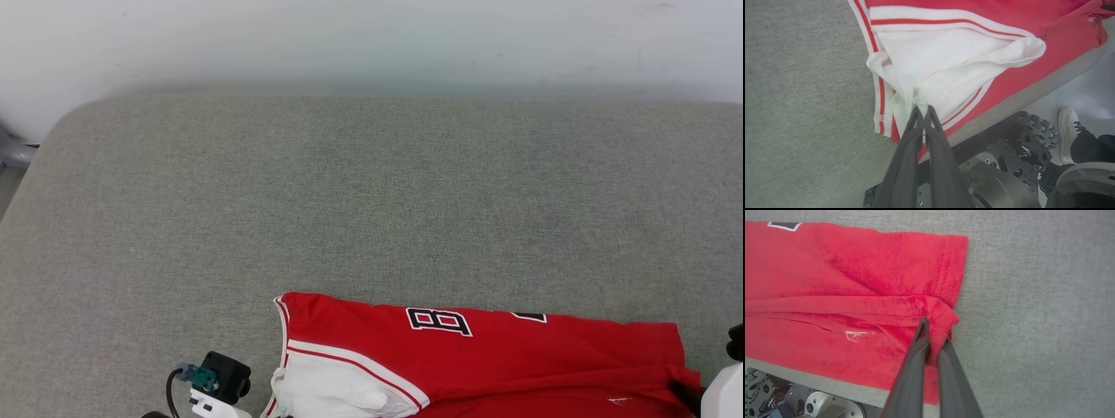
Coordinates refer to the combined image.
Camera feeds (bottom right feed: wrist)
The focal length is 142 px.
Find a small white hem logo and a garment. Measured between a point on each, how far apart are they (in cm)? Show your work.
Small white hem logo: at (852, 335), depth: about 12.3 cm
Garment: at (846, 282), depth: about 11.5 cm
Offset across the image: about 4.5 cm
Depth offset = 12.3 - 11.5 = 0.8 cm
Distance = sqrt(offset across the image^2 + depth offset^2) = sqrt(4.5^2 + 0.8^2) = 4.6 cm
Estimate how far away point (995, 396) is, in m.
0.119
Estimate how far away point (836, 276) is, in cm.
11.4
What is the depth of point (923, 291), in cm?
10.9
